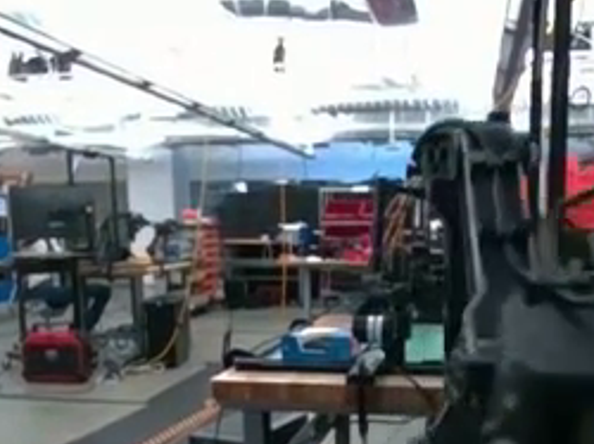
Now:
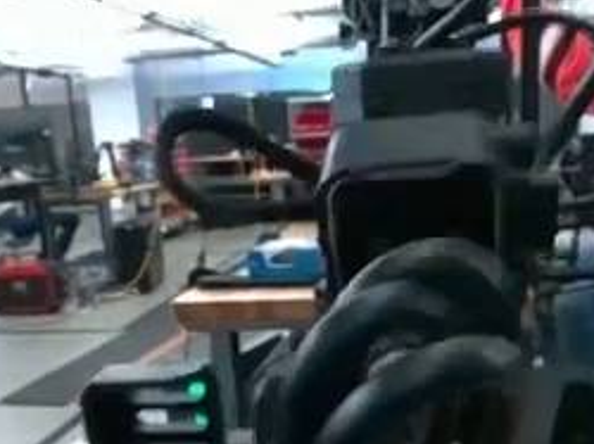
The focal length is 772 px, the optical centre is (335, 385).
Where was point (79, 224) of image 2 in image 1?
[110, 297]
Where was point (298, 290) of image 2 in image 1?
[329, 376]
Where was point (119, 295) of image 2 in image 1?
[145, 369]
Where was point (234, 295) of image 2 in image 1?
[268, 377]
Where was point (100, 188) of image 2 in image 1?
[135, 265]
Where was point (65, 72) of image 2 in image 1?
[109, 153]
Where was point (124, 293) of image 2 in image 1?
[150, 367]
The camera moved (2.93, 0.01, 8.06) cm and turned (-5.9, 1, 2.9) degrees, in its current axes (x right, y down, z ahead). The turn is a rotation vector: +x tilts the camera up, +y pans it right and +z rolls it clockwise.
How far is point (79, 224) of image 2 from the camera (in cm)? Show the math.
Match in image 1: (110, 297)
Lens distortion: small
With the camera's turn undone = (110, 297) rotated by (5.9, -1, -2.9) degrees = (85, 227)
Shift in x = 85 − 79 = 6 px, too small to triangulate
Estimated depth ≈ 568.1 cm
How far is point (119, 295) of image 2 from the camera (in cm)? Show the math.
Match in image 1: (145, 369)
Lens distortion: small
With the camera's turn undone = (145, 369) rotated by (5.9, -1, -2.9) degrees = (127, 299)
Shift in x = 127 − 119 = 8 px, too small to triangulate
Estimated depth ≈ 562.8 cm
